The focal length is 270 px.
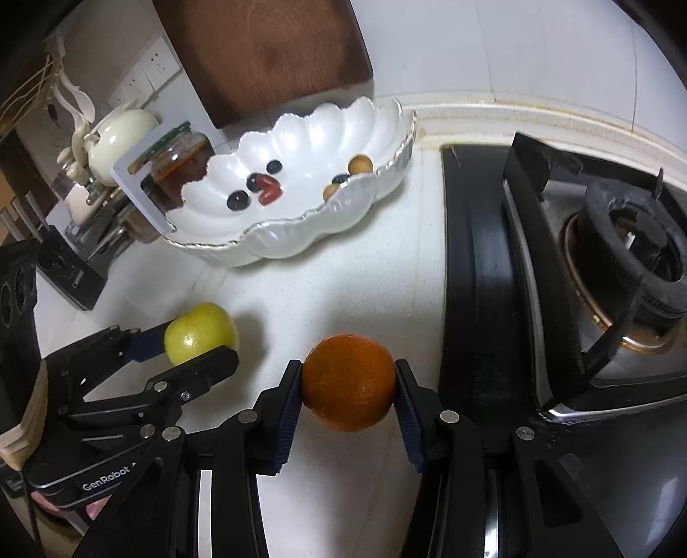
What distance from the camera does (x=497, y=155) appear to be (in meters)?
0.24

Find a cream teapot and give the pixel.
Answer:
(120,133)

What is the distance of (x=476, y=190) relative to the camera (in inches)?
8.44

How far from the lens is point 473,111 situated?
26.7cm

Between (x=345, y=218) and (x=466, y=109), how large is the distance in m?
0.26

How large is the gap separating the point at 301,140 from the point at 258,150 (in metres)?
0.06

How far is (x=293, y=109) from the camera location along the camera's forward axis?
0.34 meters

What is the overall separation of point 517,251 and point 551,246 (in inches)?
2.17

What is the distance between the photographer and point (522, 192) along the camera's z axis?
0.15 metres

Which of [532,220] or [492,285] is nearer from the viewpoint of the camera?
[532,220]

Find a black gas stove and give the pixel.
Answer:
(580, 275)

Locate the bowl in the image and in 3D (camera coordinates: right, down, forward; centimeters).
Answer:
[301, 236], at (-2.9, -2.9, 17.7)

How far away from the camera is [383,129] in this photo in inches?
10.67

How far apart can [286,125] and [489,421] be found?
0.41 meters

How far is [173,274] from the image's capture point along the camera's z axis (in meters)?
0.30

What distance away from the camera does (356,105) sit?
11.53 inches

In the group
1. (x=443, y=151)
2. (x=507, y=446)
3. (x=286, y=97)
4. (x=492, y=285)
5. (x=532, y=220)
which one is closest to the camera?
(x=507, y=446)

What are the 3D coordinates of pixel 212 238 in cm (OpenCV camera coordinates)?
(-14.3, -4.6, 26.3)

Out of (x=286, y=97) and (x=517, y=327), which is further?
(x=286, y=97)

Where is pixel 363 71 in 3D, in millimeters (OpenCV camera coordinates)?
(23, -252, 247)
